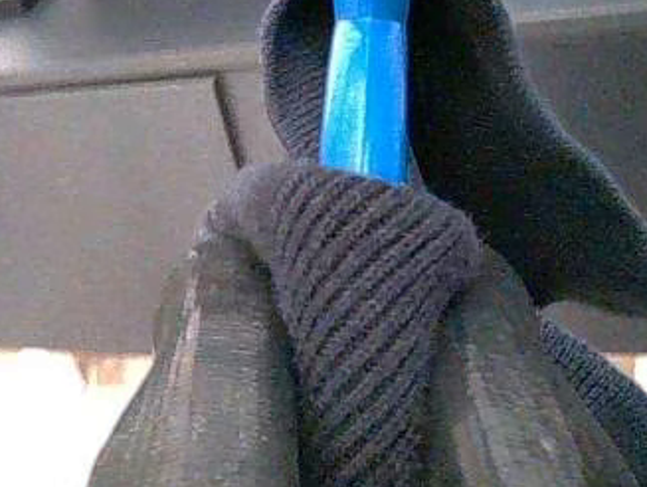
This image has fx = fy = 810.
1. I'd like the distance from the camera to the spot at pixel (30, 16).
Around 758 millimeters.
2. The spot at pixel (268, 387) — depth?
63 millimeters from the camera.
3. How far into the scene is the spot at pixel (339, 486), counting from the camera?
That's 66 millimeters.
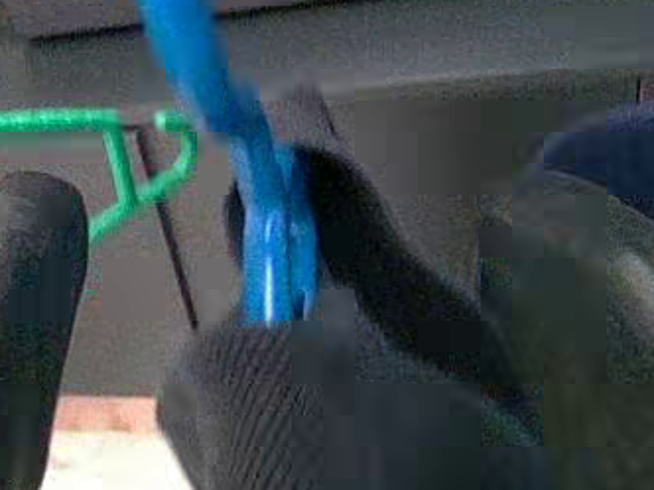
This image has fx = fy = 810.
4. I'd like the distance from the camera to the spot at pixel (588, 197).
Around 92 millimeters.
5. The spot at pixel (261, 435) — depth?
91 millimeters from the camera.
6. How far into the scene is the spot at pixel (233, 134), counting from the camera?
That's 114 millimeters.
